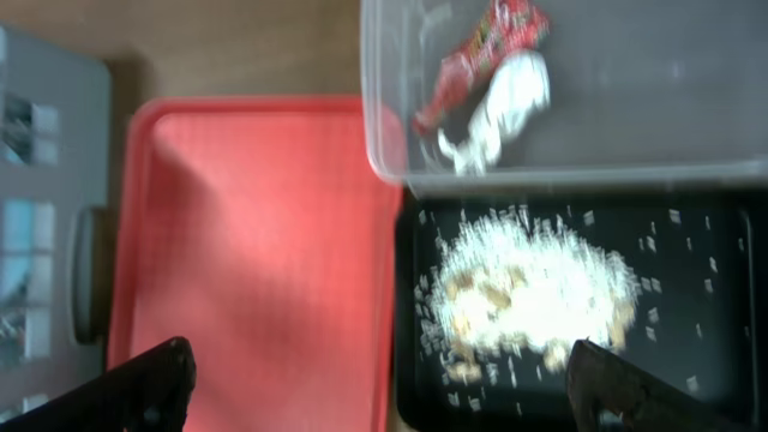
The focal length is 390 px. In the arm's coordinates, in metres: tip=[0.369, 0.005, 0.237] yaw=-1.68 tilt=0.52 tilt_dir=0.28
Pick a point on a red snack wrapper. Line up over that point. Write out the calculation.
Red snack wrapper: at (513, 28)
Where the gripper would land: (442, 269)
Error right in the picture ≈ 0.059 m
Error up in the picture ≈ 0.199 m
Picture right, in the arm's axes = (cos(yaw), sin(yaw)) = (cos(-1.68), sin(-1.68)) = (-0.109, -0.994)
Picture up, in the arm's axes = (-sin(yaw), cos(yaw)) = (0.994, -0.109)
Move = error right × picture right + error up × picture up = 0.059 × (-0.109, -0.994) + 0.199 × (0.994, -0.109) = (0.191, -0.080) m
Goal = tip + move = (0.369, 0.005) + (0.191, -0.080) = (0.560, -0.075) m
Length of the move = √(0.191² + (-0.080)²) = 0.207 m
Already lined up (within 0.02 m)? 0.207 ≥ 0.02, so no
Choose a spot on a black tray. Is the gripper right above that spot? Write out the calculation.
Black tray: at (718, 358)
Where the gripper would land: (442, 269)
Error right in the picture ≈ 0.202 m
Error up in the picture ≈ -0.060 m
Picture right, in the arm's axes = (cos(yaw), sin(yaw)) = (cos(-1.68), sin(-1.68)) = (-0.109, -0.994)
Picture up, in the arm's axes = (-sin(yaw), cos(yaw)) = (0.994, -0.109)
Move = error right × picture right + error up × picture up = 0.202 × (-0.109, -0.994) + (-0.060) × (0.994, -0.109) = (-0.082, -0.194) m
Goal = tip + move = (0.369, 0.005) + (-0.082, -0.194) = (0.287, -0.189) m
Length of the move = √((-0.082)² + (-0.194)²) = 0.211 m
Lined up (within 0.02 m)? 0.211 ≥ 0.02, so no
